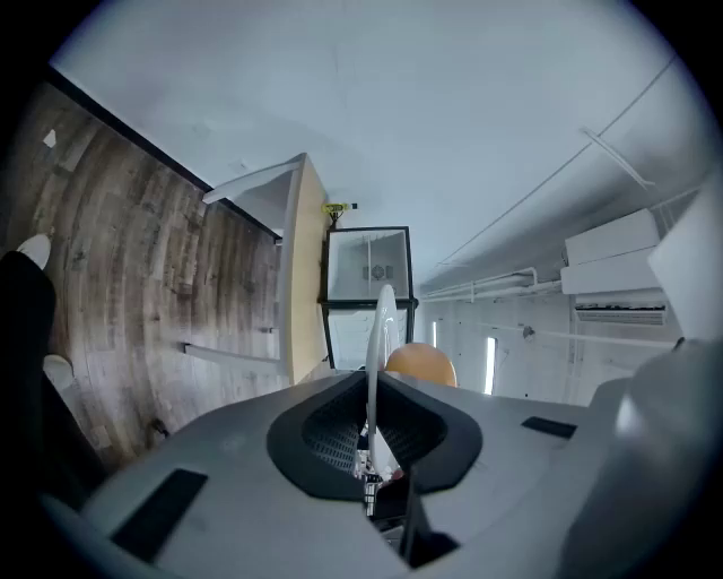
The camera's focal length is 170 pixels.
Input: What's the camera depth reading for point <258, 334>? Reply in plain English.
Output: Maybe 133.6 cm.
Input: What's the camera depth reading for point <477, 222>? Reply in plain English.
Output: Maybe 126.5 cm.
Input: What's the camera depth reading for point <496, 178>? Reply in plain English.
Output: Maybe 72.7 cm.
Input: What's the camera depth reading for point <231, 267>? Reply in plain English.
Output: Maybe 106.1 cm.
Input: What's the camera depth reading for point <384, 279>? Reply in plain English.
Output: Maybe 104.9 cm.
